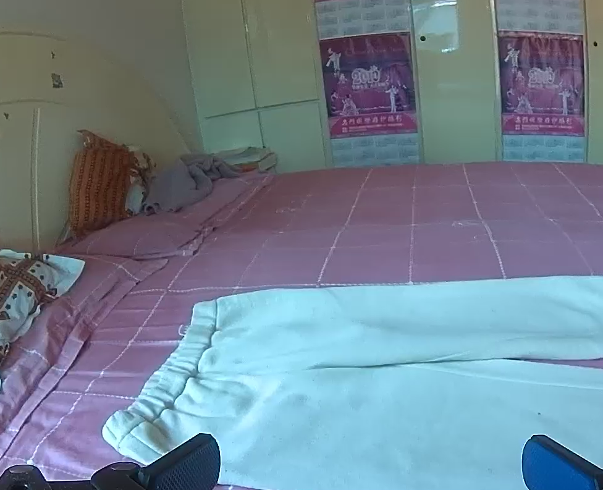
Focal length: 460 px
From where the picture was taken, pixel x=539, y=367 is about 489 millimetres away.
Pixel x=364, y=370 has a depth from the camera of 555 millimetres.
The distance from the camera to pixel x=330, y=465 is 415 millimetres.
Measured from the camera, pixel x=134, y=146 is 1516 millimetres away.
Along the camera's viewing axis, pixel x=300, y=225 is 1118 millimetres out.
